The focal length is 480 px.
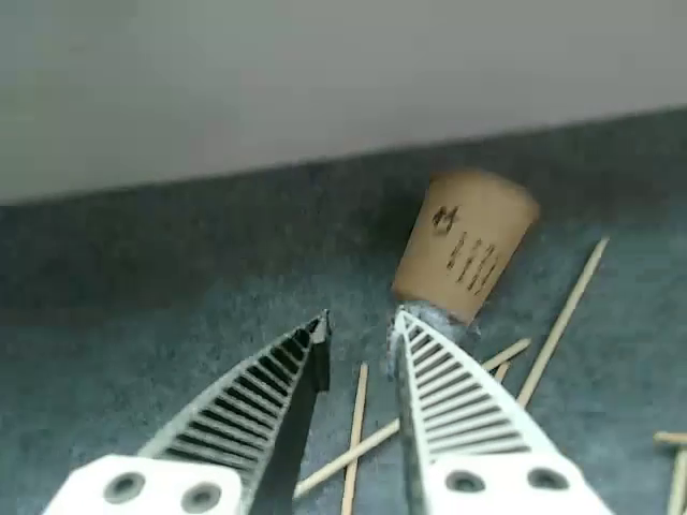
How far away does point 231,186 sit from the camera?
17.98 inches

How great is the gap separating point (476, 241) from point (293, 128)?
0.622ft

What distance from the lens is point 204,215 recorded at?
44.3cm

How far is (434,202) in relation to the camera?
40.9 cm

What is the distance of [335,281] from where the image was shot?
1.276 feet

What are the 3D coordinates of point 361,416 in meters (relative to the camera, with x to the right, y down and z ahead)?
(0.011, 0.104, 0.316)

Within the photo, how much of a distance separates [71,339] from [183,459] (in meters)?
0.364

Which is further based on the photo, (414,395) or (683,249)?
(683,249)

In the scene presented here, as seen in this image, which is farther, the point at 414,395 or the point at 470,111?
the point at 470,111

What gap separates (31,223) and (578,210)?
49.1cm

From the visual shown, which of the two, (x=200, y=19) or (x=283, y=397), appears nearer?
(x=283, y=397)

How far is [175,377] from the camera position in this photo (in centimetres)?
36.3

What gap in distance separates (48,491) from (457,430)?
35.1 centimetres

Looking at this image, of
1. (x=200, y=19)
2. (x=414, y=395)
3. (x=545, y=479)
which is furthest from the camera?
(x=200, y=19)

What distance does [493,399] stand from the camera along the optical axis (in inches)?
3.73

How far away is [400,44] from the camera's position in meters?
0.369

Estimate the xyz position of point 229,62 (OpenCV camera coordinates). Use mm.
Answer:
(-89, -151, 378)

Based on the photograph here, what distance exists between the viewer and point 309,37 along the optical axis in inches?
14.24

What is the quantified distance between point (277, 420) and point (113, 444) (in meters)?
0.298

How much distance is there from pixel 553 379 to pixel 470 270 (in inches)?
3.75

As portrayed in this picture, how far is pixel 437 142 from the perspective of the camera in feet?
1.477

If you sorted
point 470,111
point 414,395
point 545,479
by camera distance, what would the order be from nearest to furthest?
point 545,479
point 414,395
point 470,111

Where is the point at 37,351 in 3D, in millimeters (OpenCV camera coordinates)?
(-245, 75, 389)
